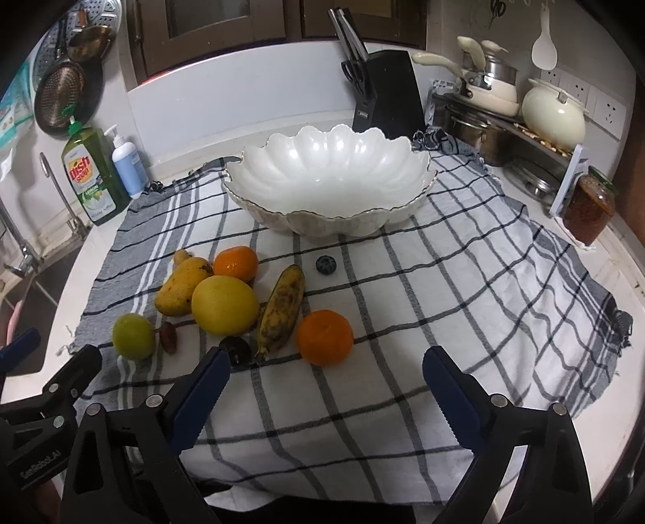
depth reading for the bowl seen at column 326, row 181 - 380 mm.
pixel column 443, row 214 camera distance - 326 mm.
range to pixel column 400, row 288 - 248 mm.
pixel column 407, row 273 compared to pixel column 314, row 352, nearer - Pixel column 314, row 352.
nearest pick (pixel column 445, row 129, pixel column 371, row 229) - Pixel column 371, row 229.
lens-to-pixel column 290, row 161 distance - 396 mm.
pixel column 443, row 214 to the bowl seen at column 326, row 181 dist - 189 mm.
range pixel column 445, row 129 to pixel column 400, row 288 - 504 mm.
